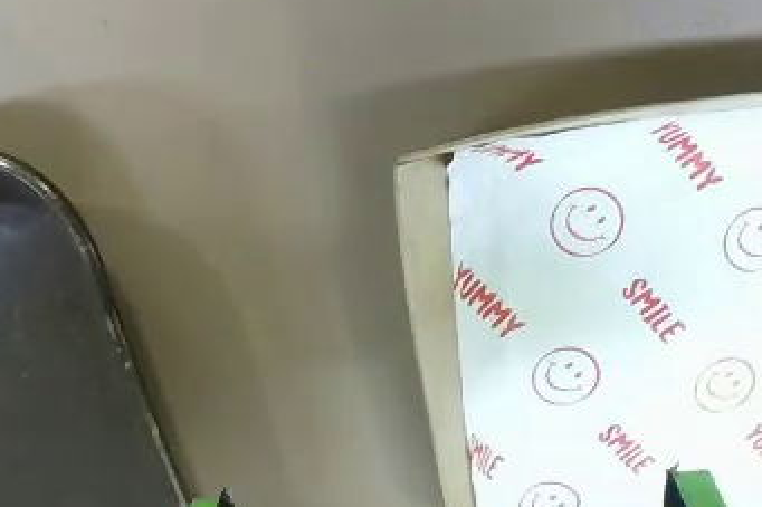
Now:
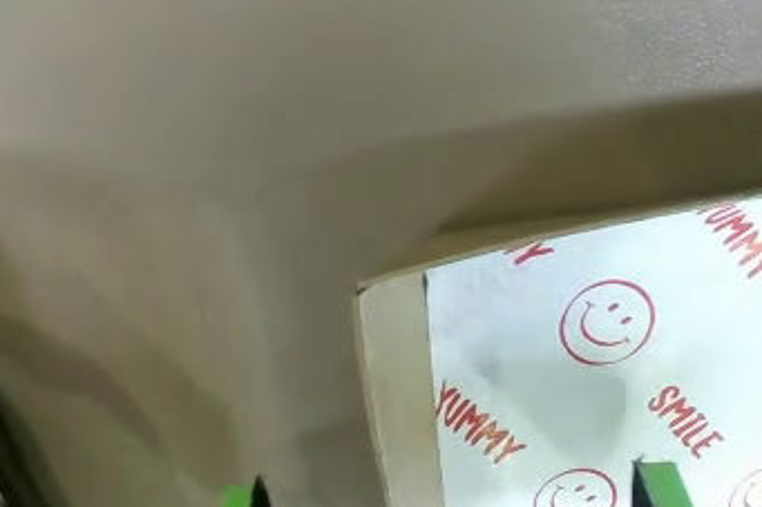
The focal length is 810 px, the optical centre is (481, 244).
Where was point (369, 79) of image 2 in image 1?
[409, 29]
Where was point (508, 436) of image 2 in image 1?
[511, 314]
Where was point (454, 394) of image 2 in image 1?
[469, 273]
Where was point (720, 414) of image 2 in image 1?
[681, 305]
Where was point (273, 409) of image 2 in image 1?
[329, 286]
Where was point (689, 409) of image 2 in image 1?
[655, 300]
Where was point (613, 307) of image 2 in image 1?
[591, 209]
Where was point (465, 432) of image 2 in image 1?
[477, 307]
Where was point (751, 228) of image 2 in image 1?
[697, 149]
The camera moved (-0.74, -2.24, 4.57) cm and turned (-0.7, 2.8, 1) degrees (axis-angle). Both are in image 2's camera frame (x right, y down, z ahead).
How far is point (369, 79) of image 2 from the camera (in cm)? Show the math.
Same point in image 1: (409, 29)
Lens distortion: small
Without the rotation = (409, 29) rotated by (0.7, -2.8, -1) degrees = (365, 19)
Shift in y = 19 - 79 = -60 px
Pixels from centre = 19 - 244 = -225 px
Depth = (focal length × move down - pixels from centre × move ahead) / shift = (810 × (-2.24) - (-225) × 4.57) / (-60) = (-1814.4 - (-1028.25)) / (-60) = -786.15 / (-60) = 13.1 cm
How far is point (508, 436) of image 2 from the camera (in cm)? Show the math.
Same point in image 1: (511, 314)
Lens distortion: small
Without the rotation = (511, 314) rotated by (0.7, -2.8, -1) degrees = (473, 304)
Shift in y = 304 - 436 = -132 px
Pixels from centre = 304 - 244 = 60 px
Depth = (focal length × move down - pixels from centre × move ahead) / shift = (810 × (-2.24) - 60 × 4.57) / (-132) = (-1814.4 - 274.2) / (-132) = -2088.6 / (-132) = 15.8 cm
